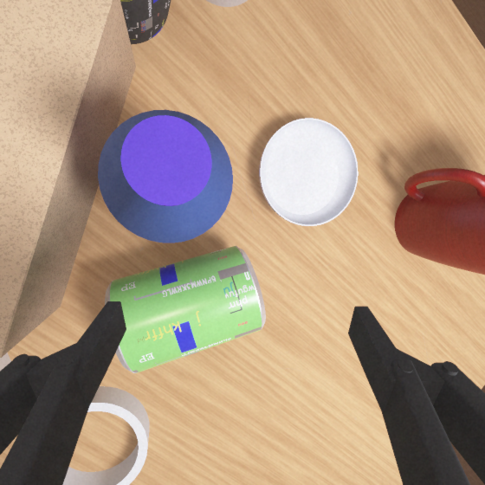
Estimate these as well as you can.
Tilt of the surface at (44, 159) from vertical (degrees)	90
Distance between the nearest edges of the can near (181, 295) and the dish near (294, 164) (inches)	1.9
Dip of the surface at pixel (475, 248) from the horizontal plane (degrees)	89
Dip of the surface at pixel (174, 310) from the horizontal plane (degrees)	17
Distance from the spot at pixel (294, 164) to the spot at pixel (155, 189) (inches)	8.3
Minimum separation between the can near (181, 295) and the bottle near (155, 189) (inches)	0.9
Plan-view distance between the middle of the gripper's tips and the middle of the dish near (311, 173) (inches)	5.0
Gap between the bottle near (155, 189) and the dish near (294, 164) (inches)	1.8
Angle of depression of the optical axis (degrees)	75
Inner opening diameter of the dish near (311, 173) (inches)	3.7
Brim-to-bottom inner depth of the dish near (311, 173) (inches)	0.7
